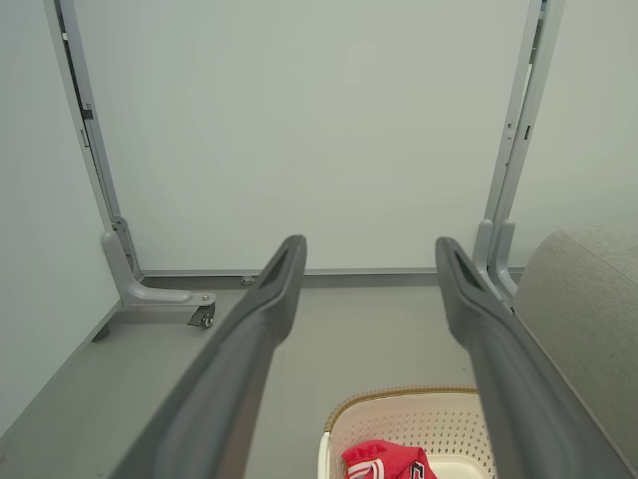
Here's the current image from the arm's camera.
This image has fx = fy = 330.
How far away does the point at [34, 392] sit from the point where this was shot? Report lengths in centimeters. Answer: 58.3 cm
For this image, determine the depth of the point at [362, 84]. Report lengths in centimeters. Answer: 71.8 cm
Need depth of the point at [425, 232] from the camera. Report lengths in centimeters. Answer: 88.4 cm
Please tell me whether the point at [22, 272] or the point at [418, 116] is farther from the camera. Answer: the point at [418, 116]
How far off is the point at [77, 208] from whoever took this picture? Report lengths in centimeters. Answer: 67.1 cm
Quick one: depth of the point at [53, 300]? Report lengths in centimeters. Answer: 62.4 cm
The point at [53, 300] is how far from the point at [77, 208]? Report lengths in centimeters. Answer: 17.5 cm
